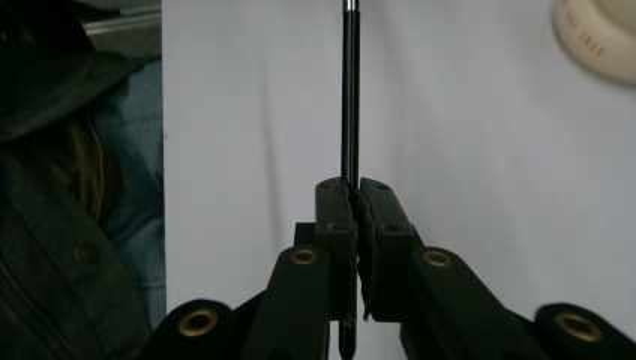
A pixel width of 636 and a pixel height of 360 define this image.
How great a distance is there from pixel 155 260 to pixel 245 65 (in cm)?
19.0

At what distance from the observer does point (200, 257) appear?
188 millimetres

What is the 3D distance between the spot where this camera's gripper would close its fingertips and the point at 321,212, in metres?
0.03

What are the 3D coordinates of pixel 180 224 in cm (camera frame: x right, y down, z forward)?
(-8.3, 2.7, 19.6)

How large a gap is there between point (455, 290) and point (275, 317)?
0.03 m

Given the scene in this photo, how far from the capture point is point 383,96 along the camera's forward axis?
22.5 centimetres

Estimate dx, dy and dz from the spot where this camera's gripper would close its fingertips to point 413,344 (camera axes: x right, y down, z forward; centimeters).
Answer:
(1.2, 2.9, -4.3)

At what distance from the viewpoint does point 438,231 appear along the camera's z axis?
0.19 meters

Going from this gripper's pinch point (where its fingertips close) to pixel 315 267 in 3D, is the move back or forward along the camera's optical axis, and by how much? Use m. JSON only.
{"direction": "back", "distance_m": 0.044}

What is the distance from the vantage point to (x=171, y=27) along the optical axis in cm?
25.6

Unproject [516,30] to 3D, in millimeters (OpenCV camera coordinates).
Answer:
(149, -112, 242)

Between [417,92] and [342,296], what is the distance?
0.18 metres

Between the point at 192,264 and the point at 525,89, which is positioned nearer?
the point at 192,264

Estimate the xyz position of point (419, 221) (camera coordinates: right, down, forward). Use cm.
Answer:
(5.9, 2.4, 19.1)

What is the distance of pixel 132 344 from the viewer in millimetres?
251

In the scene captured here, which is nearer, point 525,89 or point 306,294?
point 306,294

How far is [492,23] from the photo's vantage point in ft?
0.81

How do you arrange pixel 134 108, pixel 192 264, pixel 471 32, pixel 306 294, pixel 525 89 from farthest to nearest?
pixel 134 108, pixel 471 32, pixel 525 89, pixel 192 264, pixel 306 294

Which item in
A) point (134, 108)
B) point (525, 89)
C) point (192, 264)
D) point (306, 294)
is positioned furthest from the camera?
point (134, 108)

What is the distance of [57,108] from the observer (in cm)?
29.1

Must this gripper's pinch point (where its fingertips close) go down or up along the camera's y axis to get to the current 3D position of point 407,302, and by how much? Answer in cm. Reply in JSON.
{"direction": "down", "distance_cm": 2.2}

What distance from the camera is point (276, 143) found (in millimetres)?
215

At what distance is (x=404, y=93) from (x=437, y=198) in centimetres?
7.8

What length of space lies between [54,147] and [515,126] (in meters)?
0.38

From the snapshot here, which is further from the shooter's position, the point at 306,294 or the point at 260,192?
the point at 260,192

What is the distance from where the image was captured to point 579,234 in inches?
7.25

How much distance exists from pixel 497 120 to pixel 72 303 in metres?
0.34
